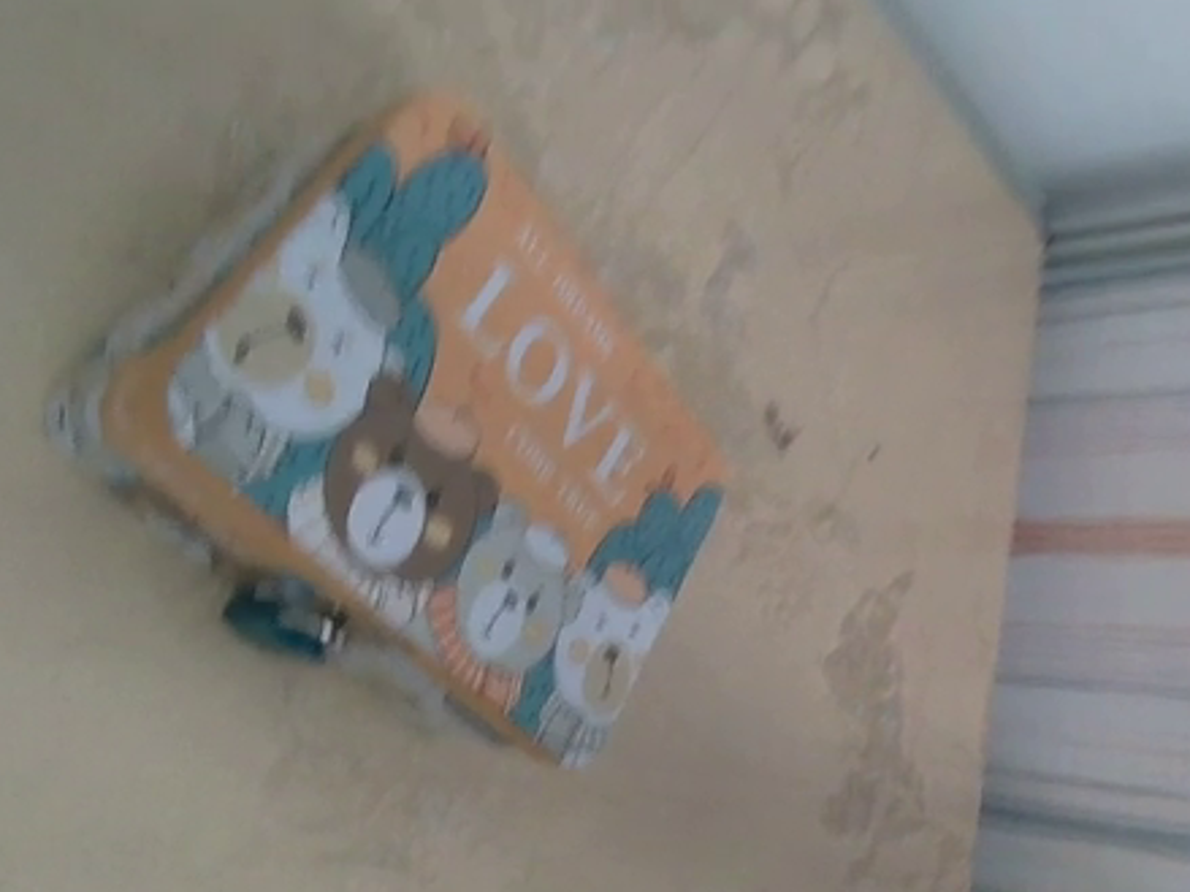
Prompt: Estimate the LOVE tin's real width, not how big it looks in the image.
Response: 17.9 cm

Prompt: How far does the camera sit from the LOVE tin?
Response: 29.3 cm

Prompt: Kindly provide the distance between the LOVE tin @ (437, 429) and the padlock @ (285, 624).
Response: 7.3 cm

